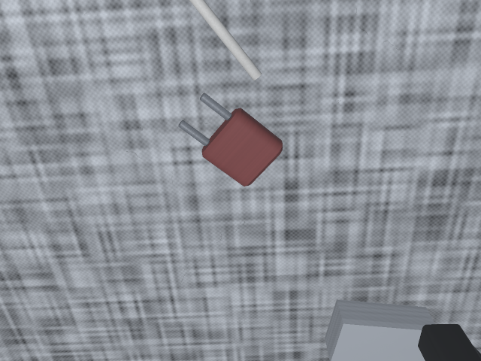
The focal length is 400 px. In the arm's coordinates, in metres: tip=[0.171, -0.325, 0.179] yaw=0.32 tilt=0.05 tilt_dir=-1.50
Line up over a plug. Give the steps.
Plug: pixel (237, 144)
Going straight down, the gripper lands at: (226, 136)
Offset right in the image ≈ 0.006 m
Offset up in the image ≈ -0.004 m
Image right, in the arm's axes = (cos(yaw), sin(yaw)) = (cos(0.32), sin(0.32)) = (0.949, 0.315)
Image up, in the arm's axes = (-sin(yaw), cos(yaw)) = (-0.315, 0.949)
Move = offset right * image right + offset up * image up = 0.006 * (0.949, 0.315) + (-0.004) * (-0.315, 0.949) = (0.007, -0.002) m
Goal = tip + move = (0.171, -0.325) + (0.007, -0.002) = (0.178, -0.327) m
Length of the move = sqrt(0.007^2 + (-0.002)^2) = 0.007 m
Lined up before moving (within 0.02 m)? 0.007 < 0.02, so yes
